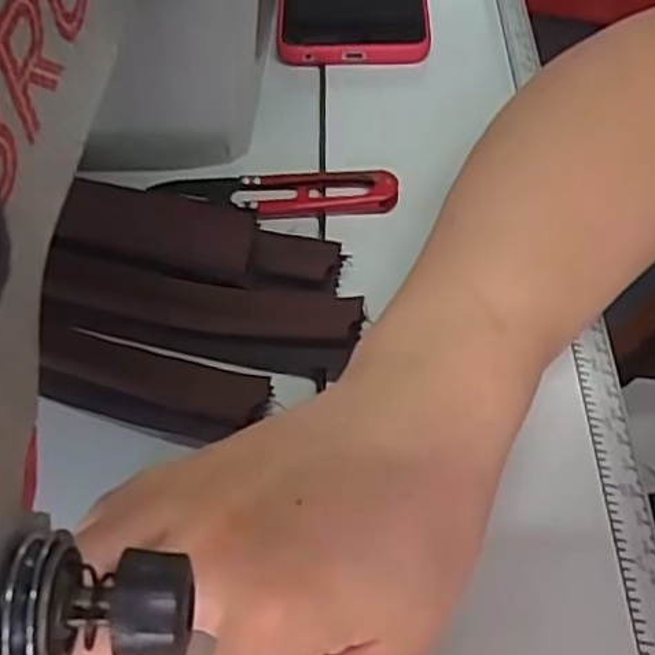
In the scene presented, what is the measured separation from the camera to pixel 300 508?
20.6 cm

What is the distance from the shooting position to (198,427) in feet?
0.929

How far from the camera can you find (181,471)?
0.749 ft

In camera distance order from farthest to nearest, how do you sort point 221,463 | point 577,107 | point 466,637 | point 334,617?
point 577,107 > point 466,637 > point 221,463 > point 334,617

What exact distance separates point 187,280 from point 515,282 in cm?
13.6

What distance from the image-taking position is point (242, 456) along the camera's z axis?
225 mm

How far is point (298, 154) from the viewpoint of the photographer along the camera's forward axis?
1.206 feet

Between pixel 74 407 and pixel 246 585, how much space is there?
13.0 cm

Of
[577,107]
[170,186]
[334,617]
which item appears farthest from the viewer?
[170,186]

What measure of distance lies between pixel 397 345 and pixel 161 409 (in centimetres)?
9.3

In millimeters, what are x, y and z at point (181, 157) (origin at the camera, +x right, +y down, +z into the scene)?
(-64, -75, 357)

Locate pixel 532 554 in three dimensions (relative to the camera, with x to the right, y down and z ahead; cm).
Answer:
(6.6, 7.3, 26.9)

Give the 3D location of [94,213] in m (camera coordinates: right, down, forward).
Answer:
(-0.091, -0.044, 0.314)

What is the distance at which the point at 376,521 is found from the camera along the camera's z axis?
0.681ft

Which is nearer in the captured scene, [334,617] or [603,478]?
[334,617]

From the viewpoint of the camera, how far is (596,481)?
0.933ft

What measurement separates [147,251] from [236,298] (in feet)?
0.138

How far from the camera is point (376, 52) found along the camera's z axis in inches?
15.71

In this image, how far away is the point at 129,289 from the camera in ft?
1.057

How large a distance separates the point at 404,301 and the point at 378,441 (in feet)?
0.181

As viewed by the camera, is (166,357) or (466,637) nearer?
(466,637)

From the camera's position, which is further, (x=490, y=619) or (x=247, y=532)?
(x=490, y=619)

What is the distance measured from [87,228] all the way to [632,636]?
0.782 feet
